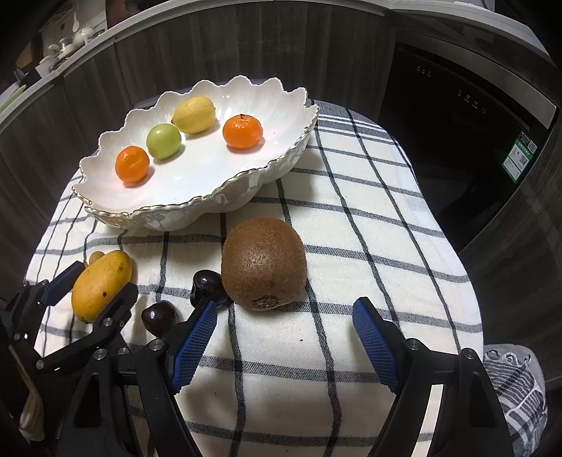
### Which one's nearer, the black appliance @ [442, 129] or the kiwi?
kiwi

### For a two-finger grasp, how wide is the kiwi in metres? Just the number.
0.052

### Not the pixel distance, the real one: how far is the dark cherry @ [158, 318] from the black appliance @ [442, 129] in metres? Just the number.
0.611

